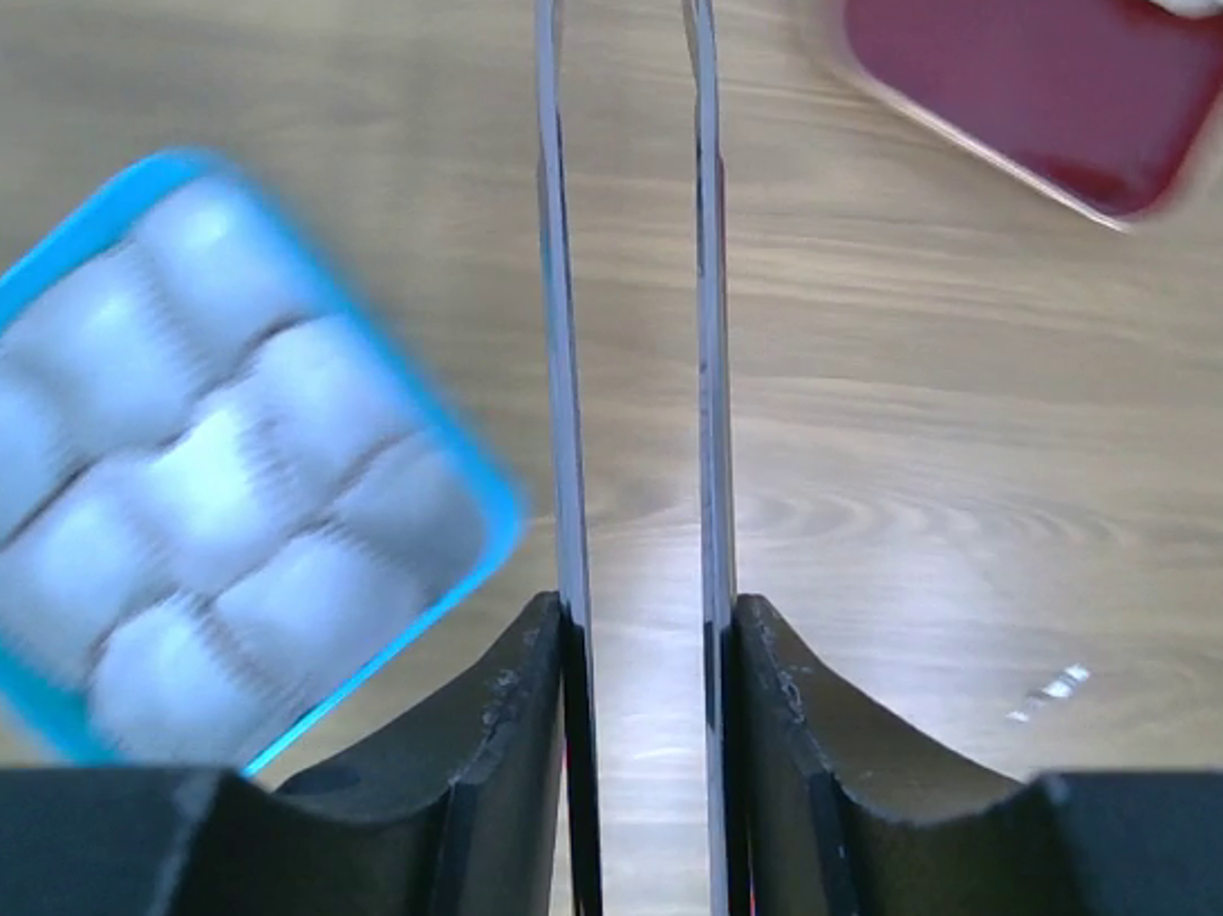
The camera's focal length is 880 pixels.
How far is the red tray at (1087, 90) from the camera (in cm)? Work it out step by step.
Physical size ≈ 16.5 cm
Edge pixels: (822, 53), (1219, 113)
Apparent size = √((1219 − 822)² + (113 − 53)²) = 402 px
Depth = focal length × physical size / apparent size = 880 × 16.5 / 402 = 36.1 cm
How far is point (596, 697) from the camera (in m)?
0.376
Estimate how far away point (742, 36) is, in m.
0.348
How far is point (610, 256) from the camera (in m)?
0.356
